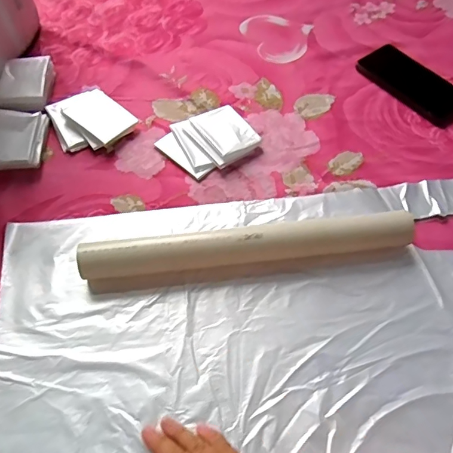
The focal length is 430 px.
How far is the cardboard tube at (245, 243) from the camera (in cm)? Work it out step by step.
Opposite edges: (76, 264), (415, 227)
Real size ≈ 37.3 cm
Size in the image = √((415 − 76)² + (264 − 227)²) = 341 px
Depth = focal length × real size ÷ size in the image = 430 × 37.3 ÷ 341 = 47.0 cm
